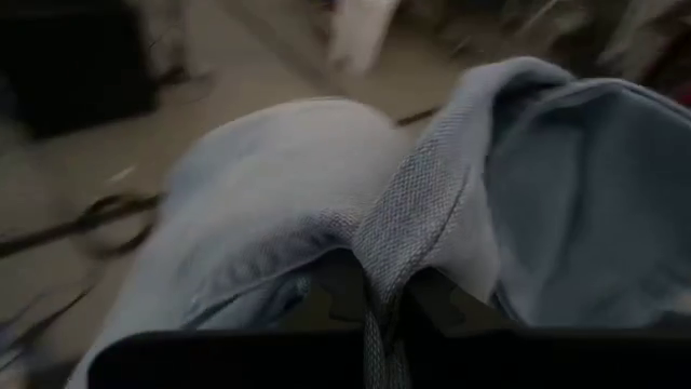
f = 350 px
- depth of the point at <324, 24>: 330 cm.
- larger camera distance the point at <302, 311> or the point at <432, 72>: The point at <432, 72>.
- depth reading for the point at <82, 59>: 163 cm.
